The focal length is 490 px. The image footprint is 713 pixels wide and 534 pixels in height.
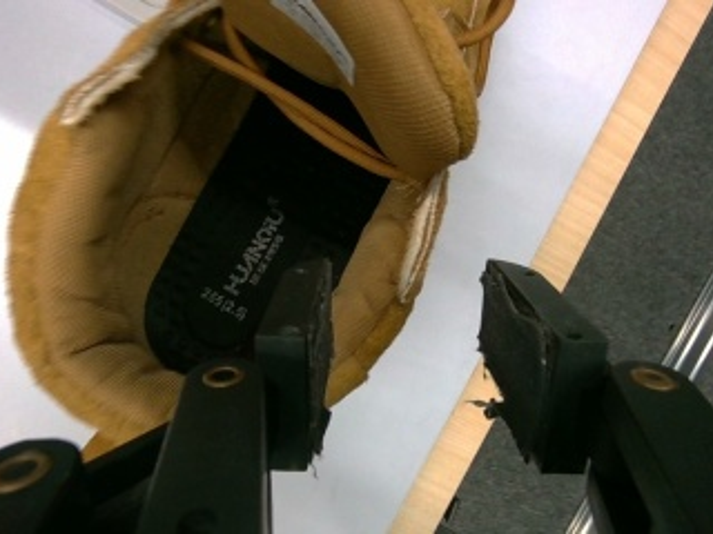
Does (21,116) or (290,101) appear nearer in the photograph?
(290,101)

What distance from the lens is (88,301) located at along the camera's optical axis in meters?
0.125

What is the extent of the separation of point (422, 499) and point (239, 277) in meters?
0.176

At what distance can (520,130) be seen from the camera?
27.1 cm

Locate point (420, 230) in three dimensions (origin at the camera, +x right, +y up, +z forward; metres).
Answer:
(0.015, 0.008, 0.111)

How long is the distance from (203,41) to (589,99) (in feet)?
0.732

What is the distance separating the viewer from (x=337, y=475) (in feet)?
0.886

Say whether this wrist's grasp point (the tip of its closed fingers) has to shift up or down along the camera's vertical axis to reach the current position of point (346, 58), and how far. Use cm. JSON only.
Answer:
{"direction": "up", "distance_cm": 5.3}

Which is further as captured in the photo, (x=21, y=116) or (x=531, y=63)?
(x=531, y=63)

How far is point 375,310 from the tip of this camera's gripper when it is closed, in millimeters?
13

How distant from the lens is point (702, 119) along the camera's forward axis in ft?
3.075

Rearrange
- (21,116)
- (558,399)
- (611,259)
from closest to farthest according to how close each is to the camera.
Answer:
(558,399)
(21,116)
(611,259)

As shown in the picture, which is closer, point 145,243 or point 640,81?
point 145,243

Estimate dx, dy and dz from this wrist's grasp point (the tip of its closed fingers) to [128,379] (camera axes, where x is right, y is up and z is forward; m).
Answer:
(-0.069, -0.022, 0.012)

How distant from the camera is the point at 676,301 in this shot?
0.955m

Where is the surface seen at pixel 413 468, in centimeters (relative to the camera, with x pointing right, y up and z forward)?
(3.2, -11.5, 27.5)

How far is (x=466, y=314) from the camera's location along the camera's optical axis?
273 mm

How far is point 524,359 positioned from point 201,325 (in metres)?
0.157

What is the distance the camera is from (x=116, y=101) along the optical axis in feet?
0.370

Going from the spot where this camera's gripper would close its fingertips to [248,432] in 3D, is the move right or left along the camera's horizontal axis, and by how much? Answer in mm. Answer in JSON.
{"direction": "left", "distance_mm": 24}

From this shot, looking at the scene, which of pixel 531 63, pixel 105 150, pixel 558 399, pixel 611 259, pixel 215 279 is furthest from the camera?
pixel 611 259

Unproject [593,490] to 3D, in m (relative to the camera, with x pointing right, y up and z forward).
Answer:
(0.034, -0.033, 0.069)

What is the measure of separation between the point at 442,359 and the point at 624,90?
194mm

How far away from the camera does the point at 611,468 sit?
0.224 ft

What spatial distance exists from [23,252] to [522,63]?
257 millimetres

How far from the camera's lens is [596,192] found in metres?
0.289
